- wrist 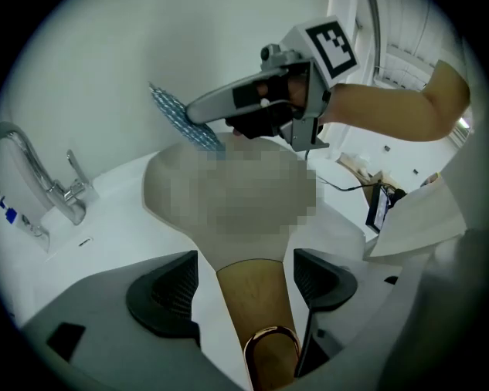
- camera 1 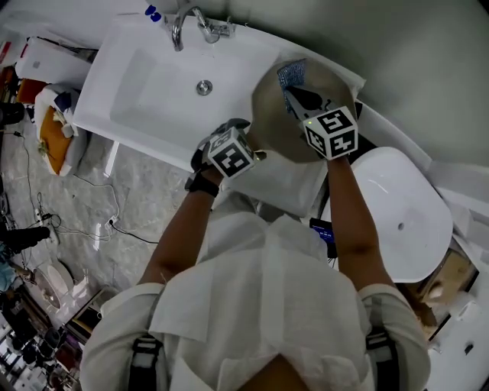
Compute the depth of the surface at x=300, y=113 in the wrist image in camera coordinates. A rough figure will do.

~96 mm

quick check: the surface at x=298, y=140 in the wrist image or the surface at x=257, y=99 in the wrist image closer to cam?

the surface at x=257, y=99 in the wrist image

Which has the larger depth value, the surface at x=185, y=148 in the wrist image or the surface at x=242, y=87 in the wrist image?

the surface at x=185, y=148 in the wrist image

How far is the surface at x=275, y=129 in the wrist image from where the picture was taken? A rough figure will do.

~138 mm

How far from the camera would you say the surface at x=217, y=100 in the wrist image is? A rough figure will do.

~89 mm

